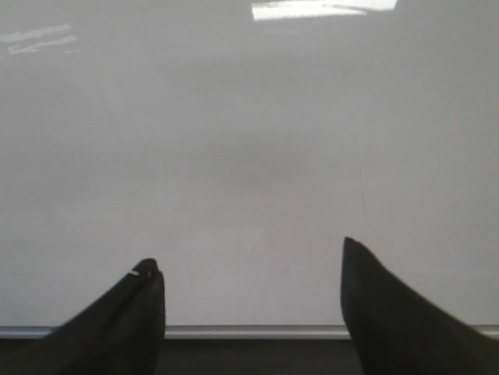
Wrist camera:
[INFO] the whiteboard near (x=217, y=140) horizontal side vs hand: left
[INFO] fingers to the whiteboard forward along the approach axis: 242 millimetres
